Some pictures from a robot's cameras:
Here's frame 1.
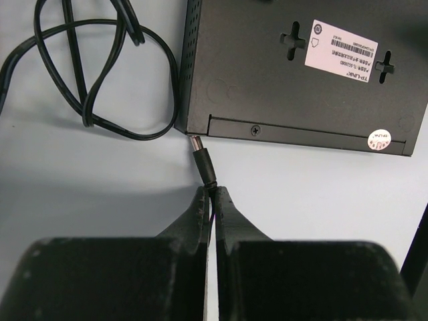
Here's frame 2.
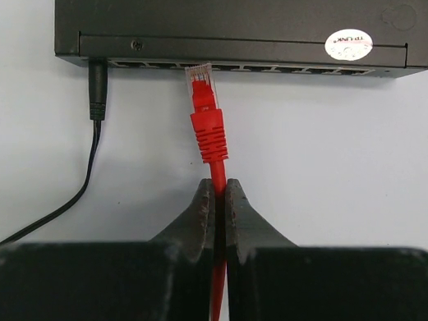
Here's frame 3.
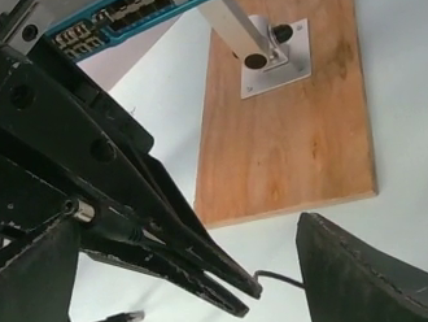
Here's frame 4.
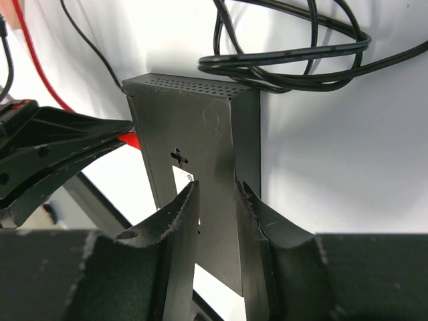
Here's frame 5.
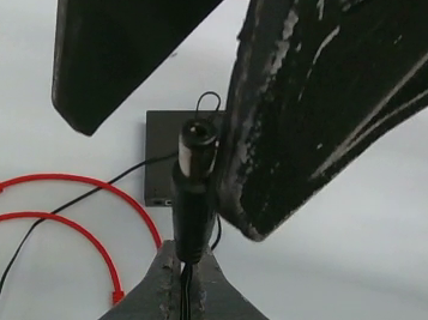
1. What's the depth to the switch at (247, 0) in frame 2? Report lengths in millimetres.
128
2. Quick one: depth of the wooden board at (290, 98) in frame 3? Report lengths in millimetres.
603
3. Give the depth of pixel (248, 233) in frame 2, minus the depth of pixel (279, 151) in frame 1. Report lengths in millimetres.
-77
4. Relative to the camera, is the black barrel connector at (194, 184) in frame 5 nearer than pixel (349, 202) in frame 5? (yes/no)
yes
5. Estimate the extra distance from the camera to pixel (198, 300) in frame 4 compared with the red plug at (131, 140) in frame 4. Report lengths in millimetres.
104
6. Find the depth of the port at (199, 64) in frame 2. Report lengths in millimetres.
135
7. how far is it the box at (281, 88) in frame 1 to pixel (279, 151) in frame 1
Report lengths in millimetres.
47
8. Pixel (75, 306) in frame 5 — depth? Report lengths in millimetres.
421
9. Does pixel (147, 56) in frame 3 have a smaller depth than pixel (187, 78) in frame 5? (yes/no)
no
